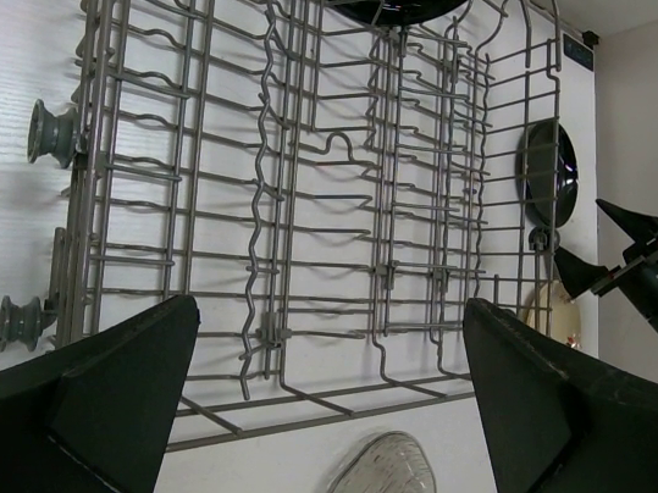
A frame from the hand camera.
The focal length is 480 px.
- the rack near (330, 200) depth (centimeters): 42.6
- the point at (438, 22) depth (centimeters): 51.7
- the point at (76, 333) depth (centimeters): 22.0
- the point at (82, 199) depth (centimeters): 23.1
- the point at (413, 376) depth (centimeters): 49.1
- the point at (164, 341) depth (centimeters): 12.7
